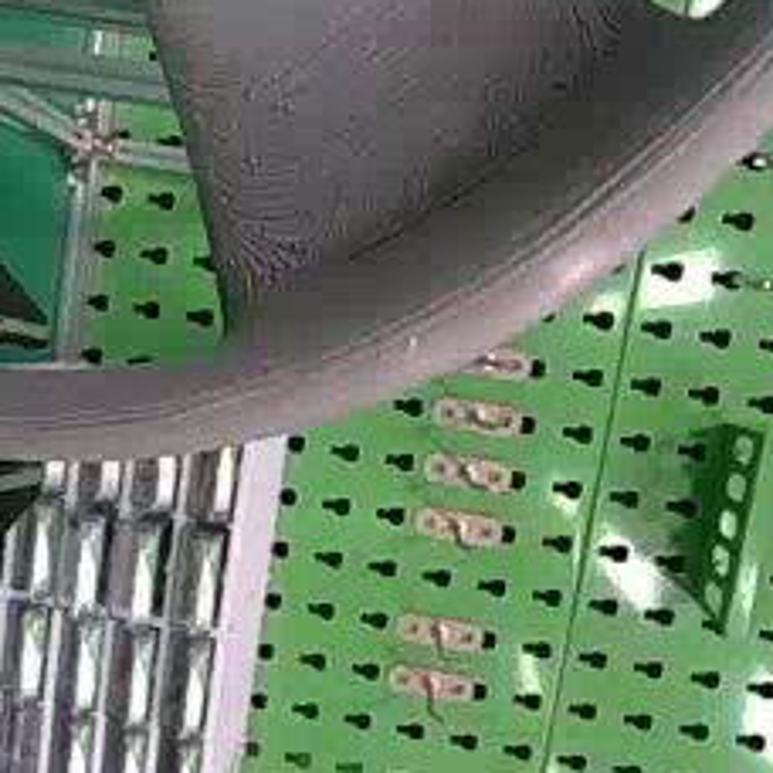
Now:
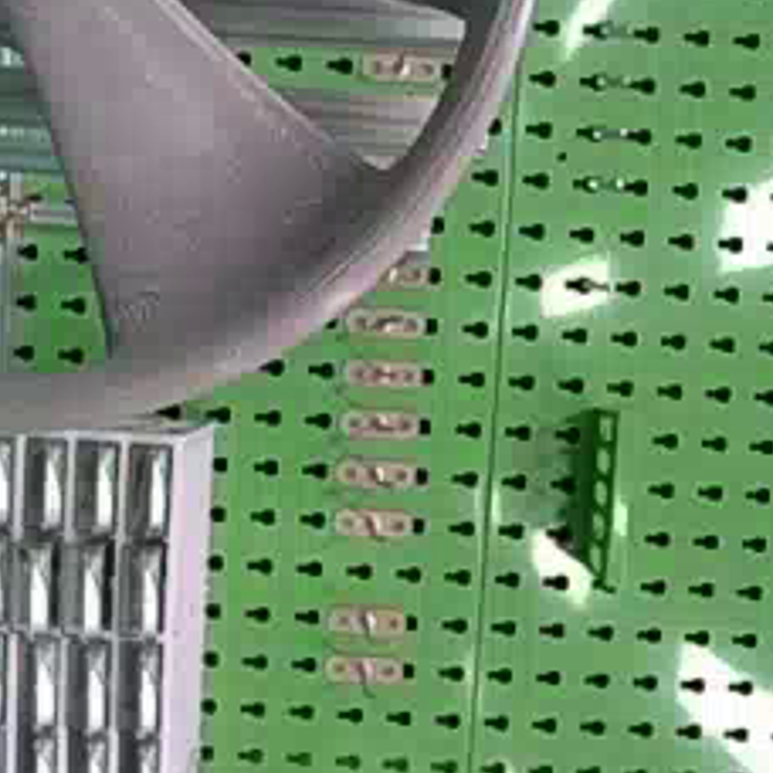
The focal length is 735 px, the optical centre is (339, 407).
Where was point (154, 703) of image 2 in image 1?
[200, 702]
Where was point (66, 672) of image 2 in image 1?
[109, 657]
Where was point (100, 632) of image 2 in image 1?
[149, 618]
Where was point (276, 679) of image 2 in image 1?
[333, 681]
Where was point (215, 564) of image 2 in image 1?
[280, 551]
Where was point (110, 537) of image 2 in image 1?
[169, 515]
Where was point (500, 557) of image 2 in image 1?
[597, 580]
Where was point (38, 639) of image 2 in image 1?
[84, 618]
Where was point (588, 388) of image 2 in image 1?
[722, 399]
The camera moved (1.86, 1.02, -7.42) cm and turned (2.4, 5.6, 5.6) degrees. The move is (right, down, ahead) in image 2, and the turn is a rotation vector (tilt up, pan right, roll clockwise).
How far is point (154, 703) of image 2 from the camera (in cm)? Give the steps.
Match in image 1: (200, 702)
Lens distortion: small
With the camera's turn undone = (200, 702) rotated by (-2.4, -5.6, -5.6) degrees = (153, 762)
Shift in y = 762 - 703 = 59 px
Pixels from centre = 762 - 407 = 355 px
Depth = (focal length × move down - pixels from centre × move ahead) / shift = (735 × 1.02 - 355 × (-7.42)) / 59 = (749.7 - (-2634.1)) / 59 = 3383.8 / 59 = 57.4 cm
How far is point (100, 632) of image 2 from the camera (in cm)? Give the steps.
Match in image 1: (149, 618)
Lens distortion: small
With the camera's turn undone = (149, 618) rotated by (-2.4, -5.6, -5.6) degrees = (91, 681)
Shift in y = 681 - 632 = 49 px
Pixels from centre = 681 - 407 = 274 px
Depth = (focal length × move down - pixels from centre × move ahead) / shift = (735 × 1.02 - 274 × (-7.42)) / 49 = (749.7 - (-2033.08)) / 49 = 2782.78 / 49 = 56.8 cm
